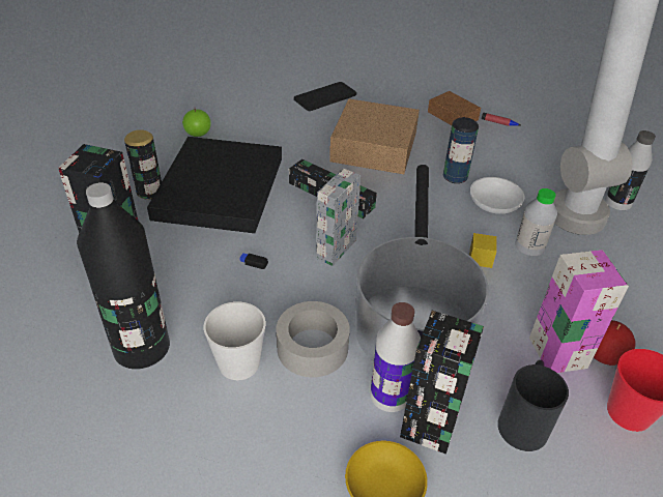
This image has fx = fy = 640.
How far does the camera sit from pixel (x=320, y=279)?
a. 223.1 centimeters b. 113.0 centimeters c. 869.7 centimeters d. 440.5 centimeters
b
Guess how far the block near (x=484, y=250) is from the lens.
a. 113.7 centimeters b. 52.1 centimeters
a
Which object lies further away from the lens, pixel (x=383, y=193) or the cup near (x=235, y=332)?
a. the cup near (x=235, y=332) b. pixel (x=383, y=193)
b
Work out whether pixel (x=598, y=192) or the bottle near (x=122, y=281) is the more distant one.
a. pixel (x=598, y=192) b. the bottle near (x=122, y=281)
a
